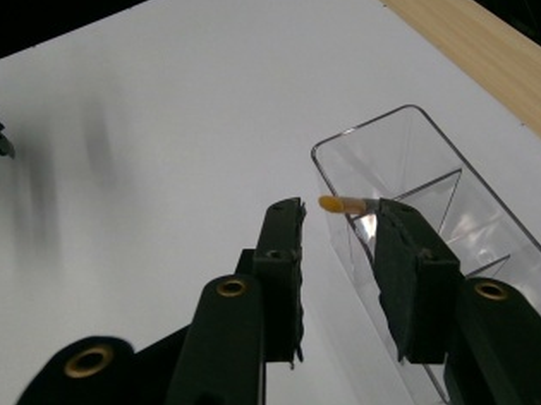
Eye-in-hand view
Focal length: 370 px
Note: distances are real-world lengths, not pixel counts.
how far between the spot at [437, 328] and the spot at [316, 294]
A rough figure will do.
About 18 centimetres
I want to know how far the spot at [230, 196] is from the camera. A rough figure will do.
About 30 centimetres
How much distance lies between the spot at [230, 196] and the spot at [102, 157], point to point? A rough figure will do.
About 14 centimetres
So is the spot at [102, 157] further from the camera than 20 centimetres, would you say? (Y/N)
Y
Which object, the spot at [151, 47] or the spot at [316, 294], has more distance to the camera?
The spot at [151, 47]
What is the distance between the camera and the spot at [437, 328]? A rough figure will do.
About 7 centimetres
